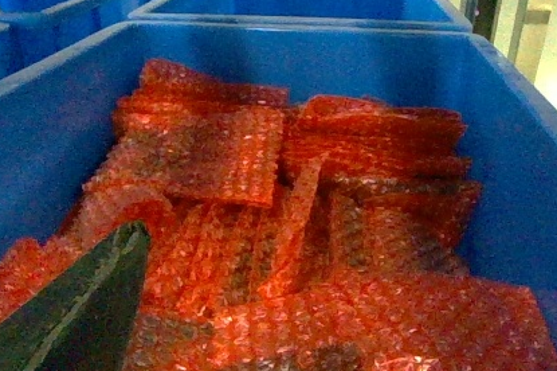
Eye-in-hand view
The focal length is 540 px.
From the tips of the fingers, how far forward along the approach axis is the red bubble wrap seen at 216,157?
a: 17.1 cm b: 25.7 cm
b

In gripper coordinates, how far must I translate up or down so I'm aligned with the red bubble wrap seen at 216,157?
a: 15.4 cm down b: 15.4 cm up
a

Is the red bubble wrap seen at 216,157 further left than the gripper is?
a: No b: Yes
b

